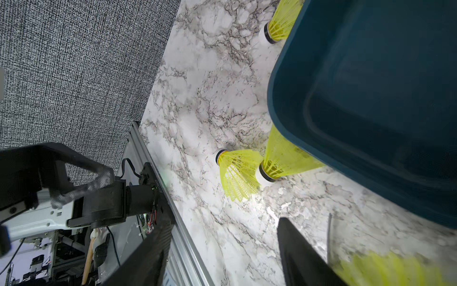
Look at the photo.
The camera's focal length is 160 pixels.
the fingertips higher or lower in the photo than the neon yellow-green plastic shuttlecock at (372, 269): higher
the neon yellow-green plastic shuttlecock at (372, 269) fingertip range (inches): 6
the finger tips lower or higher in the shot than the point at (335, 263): higher
